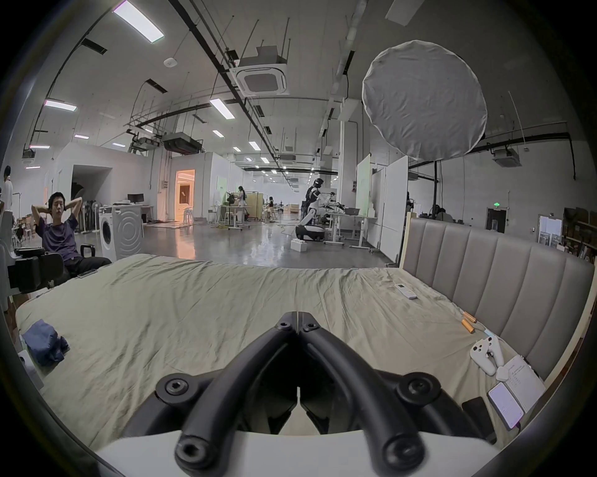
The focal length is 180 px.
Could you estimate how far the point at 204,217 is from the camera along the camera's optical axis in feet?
21.039

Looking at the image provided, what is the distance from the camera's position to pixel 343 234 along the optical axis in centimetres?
530.6

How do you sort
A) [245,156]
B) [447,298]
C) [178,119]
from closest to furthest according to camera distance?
1. [447,298]
2. [178,119]
3. [245,156]

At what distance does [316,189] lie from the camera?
408.8 centimetres

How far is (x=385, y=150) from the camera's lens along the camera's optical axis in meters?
6.187

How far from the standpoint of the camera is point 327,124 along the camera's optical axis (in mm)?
5971

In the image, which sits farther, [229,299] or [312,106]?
[312,106]

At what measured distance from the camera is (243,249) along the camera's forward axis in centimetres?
326.0

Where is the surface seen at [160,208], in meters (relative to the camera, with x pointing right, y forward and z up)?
(-5.710, 5.751, 1.250)

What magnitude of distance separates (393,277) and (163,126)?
28.038ft

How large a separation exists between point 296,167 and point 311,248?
16.718 ft

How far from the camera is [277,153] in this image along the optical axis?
7690 mm

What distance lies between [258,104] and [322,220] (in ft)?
17.070

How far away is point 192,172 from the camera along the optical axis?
6.190 metres

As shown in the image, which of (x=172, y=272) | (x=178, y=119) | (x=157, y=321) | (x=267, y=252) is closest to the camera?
(x=157, y=321)

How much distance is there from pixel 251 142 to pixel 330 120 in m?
3.368

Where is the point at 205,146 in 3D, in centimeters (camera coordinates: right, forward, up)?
(-407.6, 637.5, 406.1)

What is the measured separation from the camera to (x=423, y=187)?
7168mm

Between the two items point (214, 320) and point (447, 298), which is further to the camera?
point (447, 298)

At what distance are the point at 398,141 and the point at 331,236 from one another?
3544mm

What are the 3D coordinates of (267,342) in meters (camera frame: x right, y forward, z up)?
(-0.015, 0.073, -0.049)

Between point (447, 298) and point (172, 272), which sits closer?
point (447, 298)

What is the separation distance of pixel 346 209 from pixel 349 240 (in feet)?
3.469
